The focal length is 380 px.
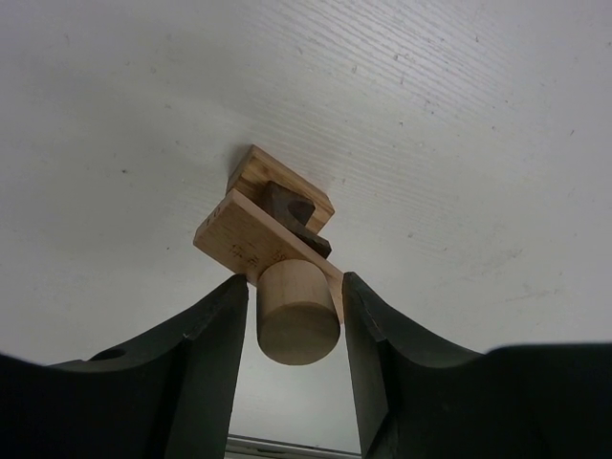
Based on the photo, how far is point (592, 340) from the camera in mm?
355

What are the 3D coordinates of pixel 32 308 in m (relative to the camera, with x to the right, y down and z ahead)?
(-0.192, 0.053, 0.260)

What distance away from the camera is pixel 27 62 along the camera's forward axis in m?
0.20

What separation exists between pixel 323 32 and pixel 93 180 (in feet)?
0.53

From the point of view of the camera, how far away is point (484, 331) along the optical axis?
330mm

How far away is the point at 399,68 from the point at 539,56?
0.09m

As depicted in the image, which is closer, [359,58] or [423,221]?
[359,58]

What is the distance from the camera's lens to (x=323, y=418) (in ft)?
1.16

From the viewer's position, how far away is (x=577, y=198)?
11.08 inches

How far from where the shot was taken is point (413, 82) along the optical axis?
22.8cm

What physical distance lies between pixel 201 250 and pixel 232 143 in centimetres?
10.4

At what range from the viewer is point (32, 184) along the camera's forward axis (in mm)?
223

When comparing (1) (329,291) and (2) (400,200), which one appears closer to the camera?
(1) (329,291)

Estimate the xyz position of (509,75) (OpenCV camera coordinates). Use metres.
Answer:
(0.126, -0.098, 0.233)

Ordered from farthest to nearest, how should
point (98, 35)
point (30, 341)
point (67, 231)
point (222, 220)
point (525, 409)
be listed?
point (30, 341) → point (67, 231) → point (98, 35) → point (222, 220) → point (525, 409)

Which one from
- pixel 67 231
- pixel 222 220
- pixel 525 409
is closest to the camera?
pixel 525 409

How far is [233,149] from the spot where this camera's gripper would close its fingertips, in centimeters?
11.5

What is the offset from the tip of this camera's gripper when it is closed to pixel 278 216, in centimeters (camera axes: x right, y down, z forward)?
(-0.8, -2.6, 2.1)

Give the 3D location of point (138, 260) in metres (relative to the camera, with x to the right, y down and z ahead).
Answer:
(-0.115, 0.019, 0.255)

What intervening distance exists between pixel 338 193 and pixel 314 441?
258 mm

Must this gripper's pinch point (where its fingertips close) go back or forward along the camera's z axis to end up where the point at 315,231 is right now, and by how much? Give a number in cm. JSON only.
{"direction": "forward", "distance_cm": 8.1}

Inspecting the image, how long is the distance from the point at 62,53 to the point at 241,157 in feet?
0.35

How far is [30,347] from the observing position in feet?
0.90

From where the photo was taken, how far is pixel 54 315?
265 mm

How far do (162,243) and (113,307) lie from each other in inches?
2.56

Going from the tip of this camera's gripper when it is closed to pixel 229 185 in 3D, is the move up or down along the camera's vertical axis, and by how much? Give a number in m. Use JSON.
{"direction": "up", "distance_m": 0.047}

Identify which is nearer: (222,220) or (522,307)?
(222,220)
